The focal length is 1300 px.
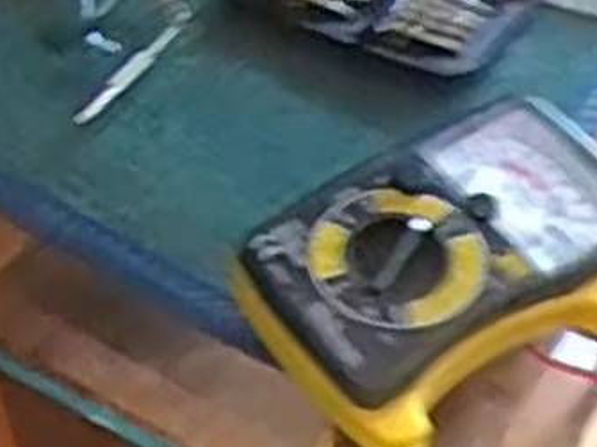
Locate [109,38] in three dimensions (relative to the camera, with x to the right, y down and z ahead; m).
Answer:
(-0.069, -0.068, 0.472)

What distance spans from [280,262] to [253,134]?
0.300 feet

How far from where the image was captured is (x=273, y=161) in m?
0.442

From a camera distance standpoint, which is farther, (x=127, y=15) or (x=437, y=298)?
(x=127, y=15)

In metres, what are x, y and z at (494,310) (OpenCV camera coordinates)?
(0.054, 0.024, 0.365)

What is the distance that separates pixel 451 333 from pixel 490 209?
42mm

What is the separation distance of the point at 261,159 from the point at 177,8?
8.0 centimetres

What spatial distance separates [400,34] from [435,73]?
2.0cm

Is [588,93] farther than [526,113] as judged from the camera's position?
Yes

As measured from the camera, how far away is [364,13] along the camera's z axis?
1.567 ft

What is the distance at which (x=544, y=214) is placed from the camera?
0.387 meters

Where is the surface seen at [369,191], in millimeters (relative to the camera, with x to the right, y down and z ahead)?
(21, -10, 386)

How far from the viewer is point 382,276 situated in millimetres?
366

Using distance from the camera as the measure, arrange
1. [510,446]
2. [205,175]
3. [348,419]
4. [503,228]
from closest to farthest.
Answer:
[348,419], [503,228], [205,175], [510,446]

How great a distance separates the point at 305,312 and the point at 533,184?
0.273ft

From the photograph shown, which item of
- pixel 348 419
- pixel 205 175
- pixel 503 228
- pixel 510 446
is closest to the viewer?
pixel 348 419

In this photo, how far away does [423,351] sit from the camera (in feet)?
1.165

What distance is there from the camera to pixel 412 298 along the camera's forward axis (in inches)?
14.22

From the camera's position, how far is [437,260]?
371 mm

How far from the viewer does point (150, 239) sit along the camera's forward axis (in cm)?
42.0

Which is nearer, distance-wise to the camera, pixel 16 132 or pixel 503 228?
pixel 503 228

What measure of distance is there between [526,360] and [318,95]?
0.126 metres

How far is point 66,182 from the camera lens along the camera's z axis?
0.436 meters
